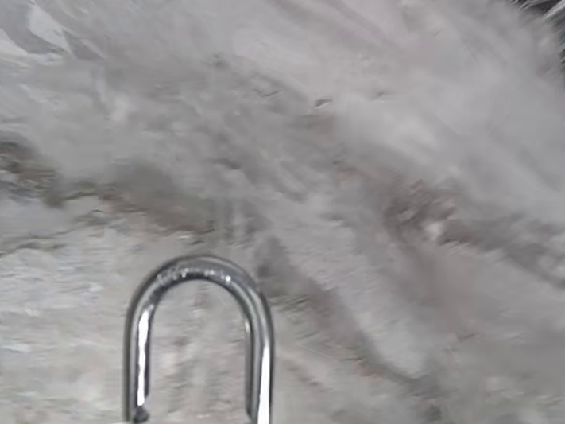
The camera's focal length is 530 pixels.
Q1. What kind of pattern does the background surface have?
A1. Blotchy, streaky grey and brown

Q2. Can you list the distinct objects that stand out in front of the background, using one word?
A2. Shackle

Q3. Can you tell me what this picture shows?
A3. A shiny, U-shaped metal loop stands at the bottom of the view in front of a blurry, mottled grey and brown surface.

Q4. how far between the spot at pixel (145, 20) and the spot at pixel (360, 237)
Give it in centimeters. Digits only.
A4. 23.0

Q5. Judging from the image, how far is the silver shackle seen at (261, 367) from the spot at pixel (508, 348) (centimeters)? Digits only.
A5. 47.2

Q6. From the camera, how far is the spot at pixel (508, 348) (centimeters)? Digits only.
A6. 51.1

